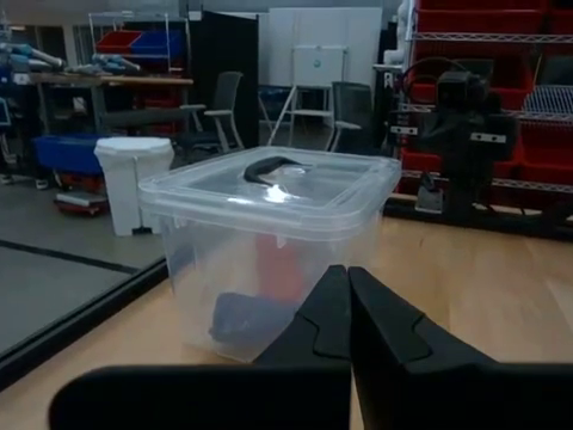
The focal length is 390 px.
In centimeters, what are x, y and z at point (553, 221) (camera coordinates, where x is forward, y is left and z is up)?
(64.1, -46.9, -1.1)

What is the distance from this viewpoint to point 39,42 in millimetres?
5280

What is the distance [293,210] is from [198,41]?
14.128 feet

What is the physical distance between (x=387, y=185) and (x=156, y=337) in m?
0.259

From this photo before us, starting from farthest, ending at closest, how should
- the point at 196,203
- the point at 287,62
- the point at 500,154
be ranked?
the point at 287,62 → the point at 500,154 → the point at 196,203

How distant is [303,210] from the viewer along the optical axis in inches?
10.27

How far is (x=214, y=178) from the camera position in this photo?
348 mm

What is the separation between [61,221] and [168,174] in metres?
2.919

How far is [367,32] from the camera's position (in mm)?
4532

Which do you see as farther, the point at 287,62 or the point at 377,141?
the point at 287,62

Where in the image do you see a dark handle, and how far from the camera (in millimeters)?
(275, 166), 384 millimeters

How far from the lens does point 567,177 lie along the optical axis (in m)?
1.708

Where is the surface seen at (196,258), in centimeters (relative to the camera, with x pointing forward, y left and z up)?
(31.2, 7.1, -3.5)

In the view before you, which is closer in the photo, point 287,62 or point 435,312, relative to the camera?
point 435,312

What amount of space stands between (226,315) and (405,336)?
28.3 cm

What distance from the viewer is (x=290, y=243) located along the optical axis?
0.278m

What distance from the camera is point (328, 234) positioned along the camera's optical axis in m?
0.249

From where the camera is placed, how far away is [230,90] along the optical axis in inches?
137.05
